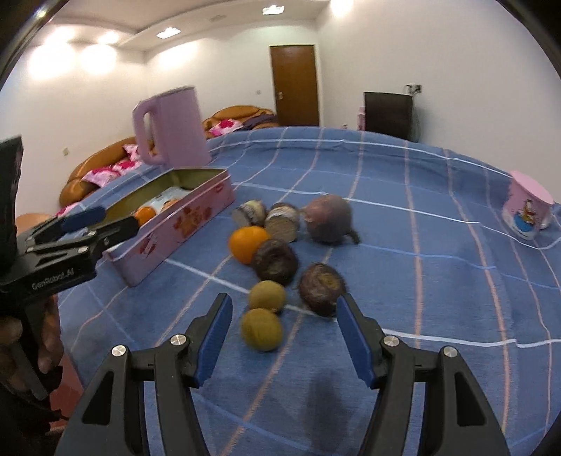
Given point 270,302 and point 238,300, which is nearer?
point 270,302

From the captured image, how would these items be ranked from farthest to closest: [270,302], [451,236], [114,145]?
[114,145], [451,236], [270,302]

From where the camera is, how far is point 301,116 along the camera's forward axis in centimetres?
385.3

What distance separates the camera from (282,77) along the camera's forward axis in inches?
130.69

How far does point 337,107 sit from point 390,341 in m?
3.765

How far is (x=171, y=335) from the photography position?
0.139 metres

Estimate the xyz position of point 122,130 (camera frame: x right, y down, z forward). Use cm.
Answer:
(-273.5, -189.5, 254.5)

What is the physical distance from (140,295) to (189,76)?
4.697 m

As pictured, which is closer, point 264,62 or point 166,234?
point 166,234

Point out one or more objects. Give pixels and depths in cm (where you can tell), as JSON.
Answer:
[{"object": "tall pink kettle", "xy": [172, 130], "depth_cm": 39.9}, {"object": "pink cartoon cup", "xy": [528, 209]}, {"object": "pink tin tray", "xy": [175, 232], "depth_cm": 22.4}]

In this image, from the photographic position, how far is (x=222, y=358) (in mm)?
127

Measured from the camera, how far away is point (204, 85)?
3.201m

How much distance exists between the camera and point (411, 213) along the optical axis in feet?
0.804

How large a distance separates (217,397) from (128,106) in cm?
447.8

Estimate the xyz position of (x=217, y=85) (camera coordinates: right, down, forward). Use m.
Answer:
(-1.282, -3.028, 3.248)

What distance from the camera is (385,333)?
12.9 cm

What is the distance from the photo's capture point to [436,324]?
12.4cm

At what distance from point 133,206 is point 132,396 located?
1.102 ft
